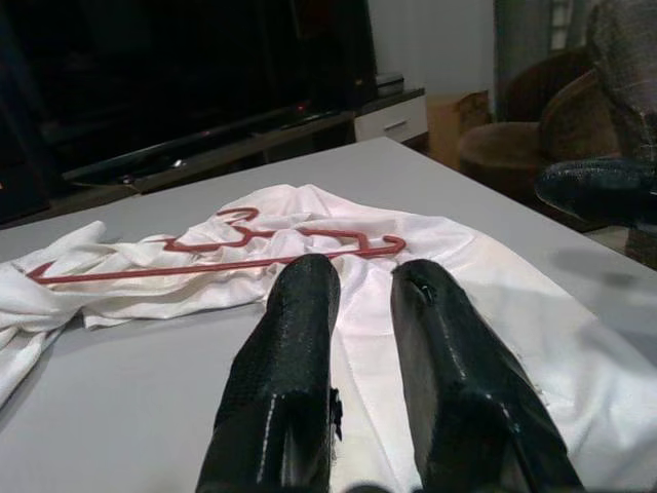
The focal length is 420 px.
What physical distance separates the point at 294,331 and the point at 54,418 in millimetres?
286

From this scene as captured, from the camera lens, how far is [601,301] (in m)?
0.262

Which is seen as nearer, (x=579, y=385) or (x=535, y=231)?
(x=579, y=385)

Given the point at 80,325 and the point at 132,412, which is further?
the point at 80,325

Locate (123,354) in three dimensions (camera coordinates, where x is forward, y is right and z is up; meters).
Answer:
(0.327, -0.163, -0.085)

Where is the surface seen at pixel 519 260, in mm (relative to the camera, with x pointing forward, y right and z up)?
(320, 143, -11)

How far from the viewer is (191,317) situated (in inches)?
14.04

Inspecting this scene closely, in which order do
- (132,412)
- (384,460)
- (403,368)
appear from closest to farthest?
(403,368) → (384,460) → (132,412)

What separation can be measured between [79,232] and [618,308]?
60.5 centimetres

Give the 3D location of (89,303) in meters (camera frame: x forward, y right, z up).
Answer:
(0.375, -0.218, -0.051)

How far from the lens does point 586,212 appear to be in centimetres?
22.6

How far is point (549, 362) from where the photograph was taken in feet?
0.731

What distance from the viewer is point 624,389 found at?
198 mm

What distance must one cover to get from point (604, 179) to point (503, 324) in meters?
0.099

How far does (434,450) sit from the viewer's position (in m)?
0.067

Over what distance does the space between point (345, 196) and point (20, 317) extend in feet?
1.227

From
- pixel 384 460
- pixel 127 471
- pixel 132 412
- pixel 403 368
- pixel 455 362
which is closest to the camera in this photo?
pixel 455 362

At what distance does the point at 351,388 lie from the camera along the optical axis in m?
0.223

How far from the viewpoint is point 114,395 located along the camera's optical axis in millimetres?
283

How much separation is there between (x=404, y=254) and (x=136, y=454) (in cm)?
22.8

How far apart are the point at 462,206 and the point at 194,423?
1.103 feet

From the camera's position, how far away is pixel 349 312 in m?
0.289
